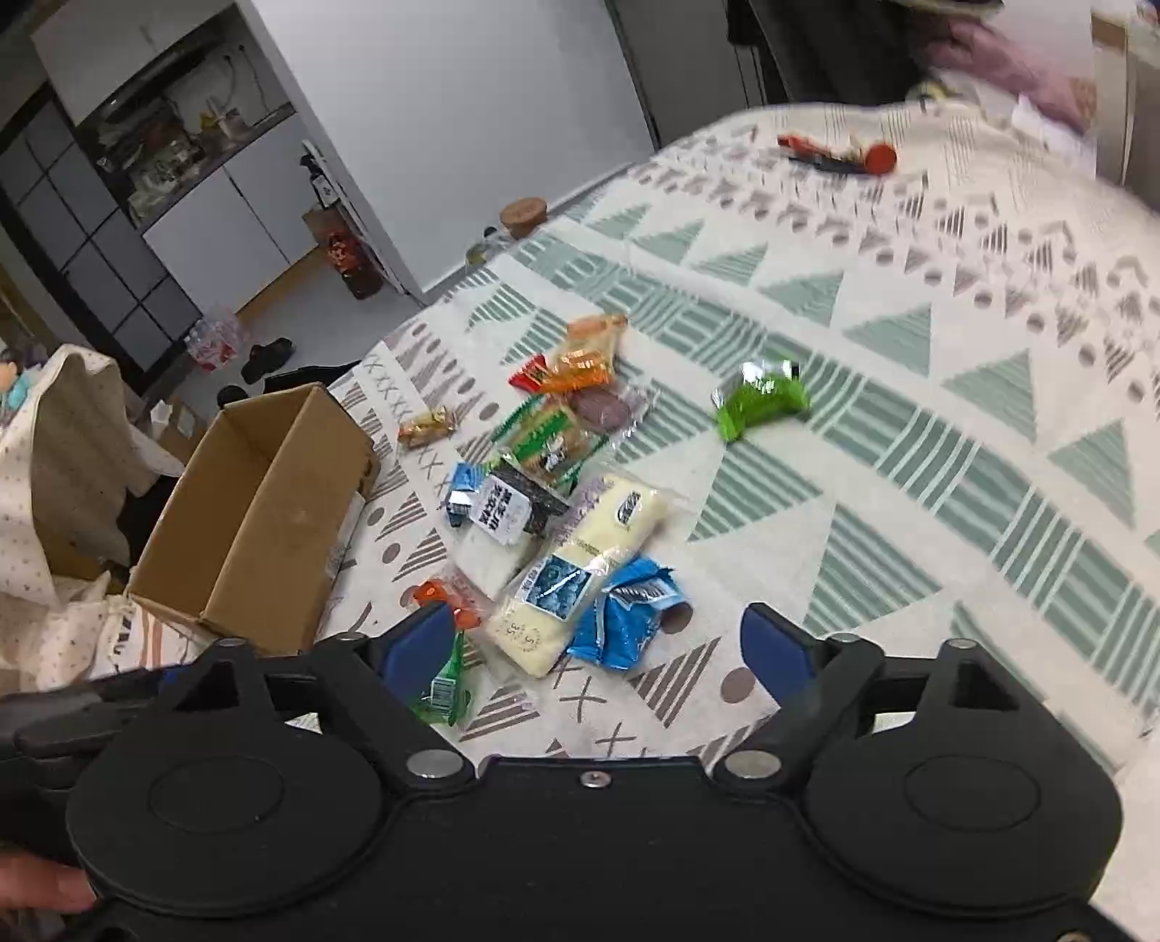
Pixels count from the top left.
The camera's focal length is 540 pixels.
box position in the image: <254, 514>
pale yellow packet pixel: <580, 572>
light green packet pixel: <761, 402>
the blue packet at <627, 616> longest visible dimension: 6 centimeters
